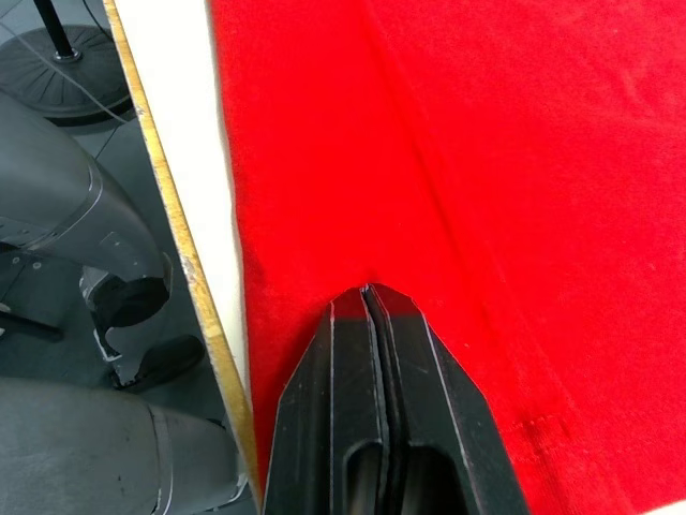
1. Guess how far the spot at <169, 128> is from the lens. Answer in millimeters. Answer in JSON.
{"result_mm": 120}
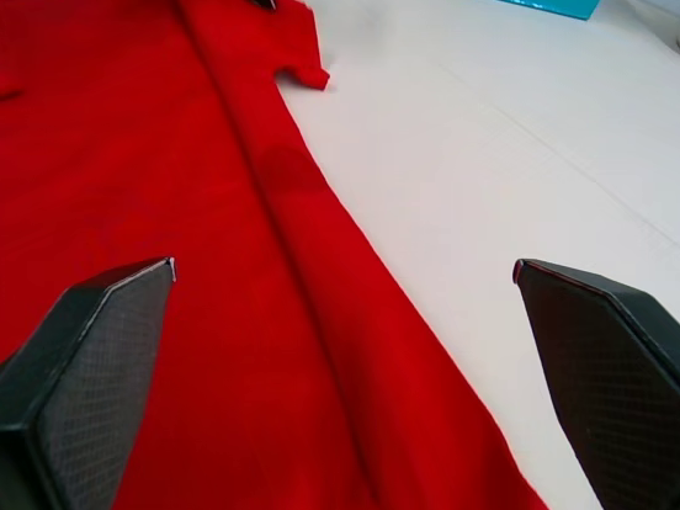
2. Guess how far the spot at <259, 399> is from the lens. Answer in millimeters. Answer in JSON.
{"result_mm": 167}
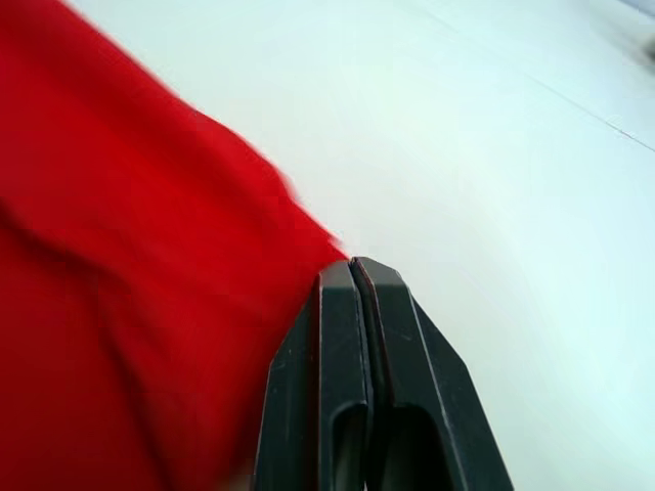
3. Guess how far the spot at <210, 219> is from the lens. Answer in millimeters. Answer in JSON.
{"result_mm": 98}
